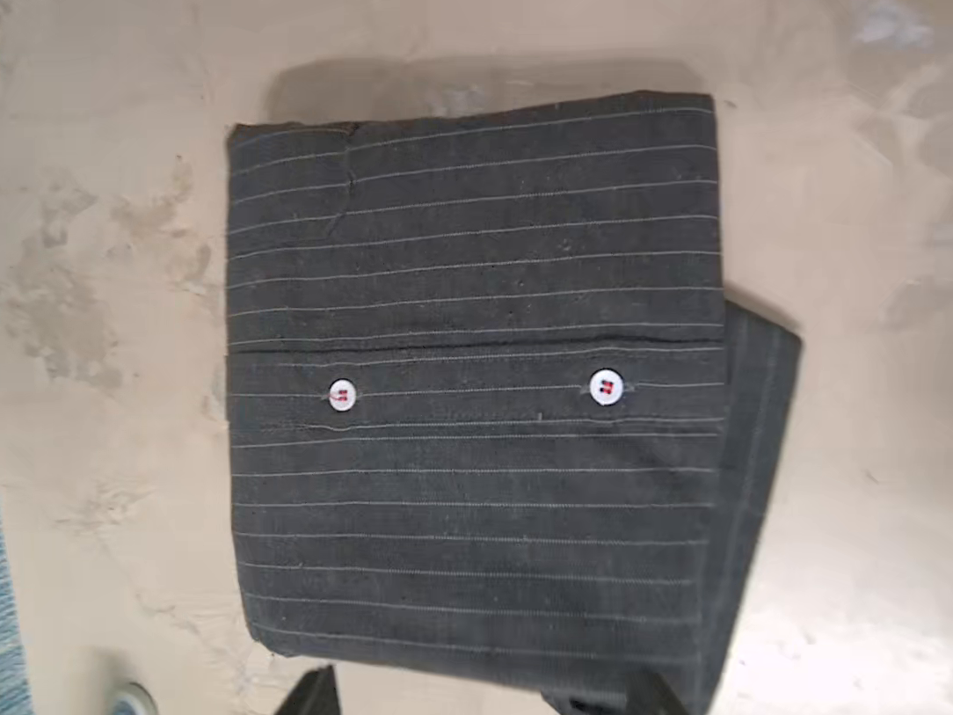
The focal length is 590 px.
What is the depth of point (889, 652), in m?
0.23
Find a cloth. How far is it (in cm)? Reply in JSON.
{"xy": [504, 525], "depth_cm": 22.7}
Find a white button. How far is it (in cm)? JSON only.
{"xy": [603, 386], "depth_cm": 21.7}
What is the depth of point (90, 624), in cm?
41.6
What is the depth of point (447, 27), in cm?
26.4
